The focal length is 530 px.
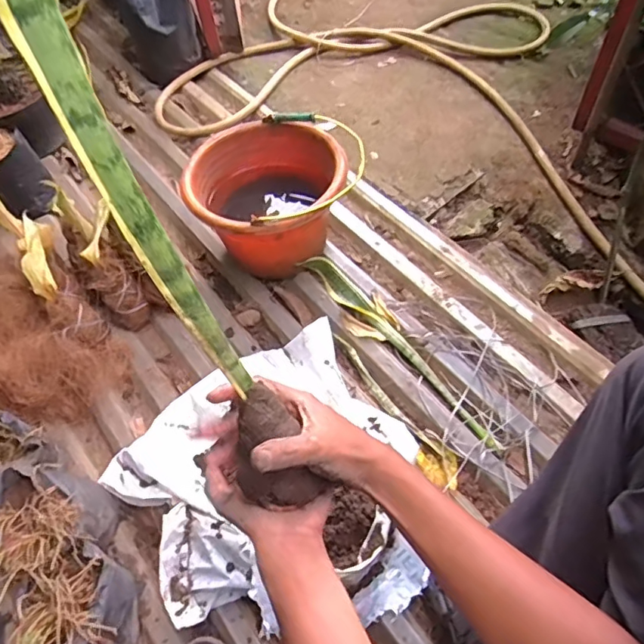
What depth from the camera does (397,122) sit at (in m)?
1.24

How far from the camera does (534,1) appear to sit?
1.55 meters

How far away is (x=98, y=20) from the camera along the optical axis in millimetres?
1624

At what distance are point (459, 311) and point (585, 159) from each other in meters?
0.53

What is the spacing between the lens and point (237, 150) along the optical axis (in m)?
0.99

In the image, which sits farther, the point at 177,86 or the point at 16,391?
the point at 177,86

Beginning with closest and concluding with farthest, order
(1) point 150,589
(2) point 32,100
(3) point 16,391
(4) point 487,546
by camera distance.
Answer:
(4) point 487,546
(1) point 150,589
(3) point 16,391
(2) point 32,100

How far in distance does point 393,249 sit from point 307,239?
194mm

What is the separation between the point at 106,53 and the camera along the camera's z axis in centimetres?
150.5

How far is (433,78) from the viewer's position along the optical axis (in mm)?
1361

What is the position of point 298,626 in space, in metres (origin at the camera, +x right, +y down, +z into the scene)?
(-0.019, 0.237, 0.411)

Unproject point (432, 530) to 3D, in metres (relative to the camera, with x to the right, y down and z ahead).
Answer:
(0.090, 0.171, 0.430)

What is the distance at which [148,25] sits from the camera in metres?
1.26

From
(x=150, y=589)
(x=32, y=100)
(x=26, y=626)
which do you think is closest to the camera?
(x=26, y=626)

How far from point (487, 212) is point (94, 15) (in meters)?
1.37

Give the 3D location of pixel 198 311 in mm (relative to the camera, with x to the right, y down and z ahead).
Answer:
(-87, -7, 371)

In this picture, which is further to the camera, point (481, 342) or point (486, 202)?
point (486, 202)

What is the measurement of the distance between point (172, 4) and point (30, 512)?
3.880ft

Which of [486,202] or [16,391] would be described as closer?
[16,391]

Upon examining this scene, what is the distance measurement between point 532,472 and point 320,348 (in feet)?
1.21

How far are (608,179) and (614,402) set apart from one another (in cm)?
85.6

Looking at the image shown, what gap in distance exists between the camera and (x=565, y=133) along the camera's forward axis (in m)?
1.19

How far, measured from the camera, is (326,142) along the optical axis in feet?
3.12
